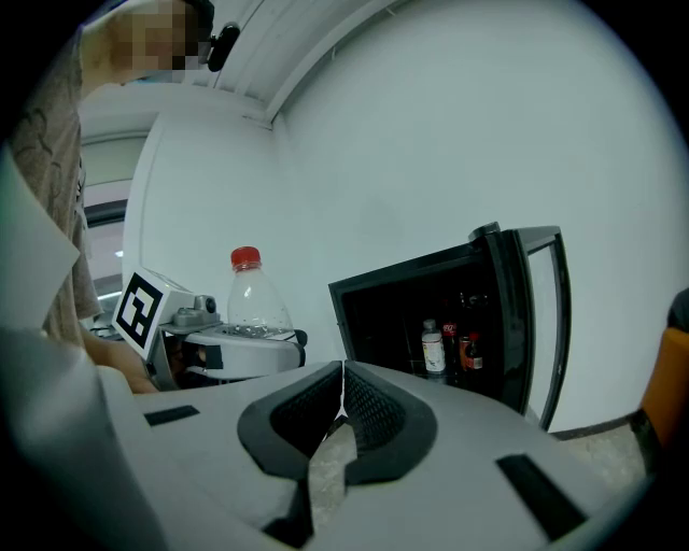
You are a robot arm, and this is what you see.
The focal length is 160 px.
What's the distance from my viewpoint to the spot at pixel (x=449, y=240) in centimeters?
I'd say 56.8 centimetres.
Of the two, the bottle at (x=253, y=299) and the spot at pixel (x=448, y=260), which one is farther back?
The spot at pixel (x=448, y=260), it's more distant.
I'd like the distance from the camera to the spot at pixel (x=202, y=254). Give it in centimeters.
Roughly 66.5 centimetres.
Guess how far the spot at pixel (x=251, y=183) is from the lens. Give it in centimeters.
91.7 centimetres, roughly.
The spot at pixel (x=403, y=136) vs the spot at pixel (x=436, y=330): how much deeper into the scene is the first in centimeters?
Around 13.8 centimetres deeper.
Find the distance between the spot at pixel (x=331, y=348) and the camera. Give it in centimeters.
That's 94.0 centimetres.
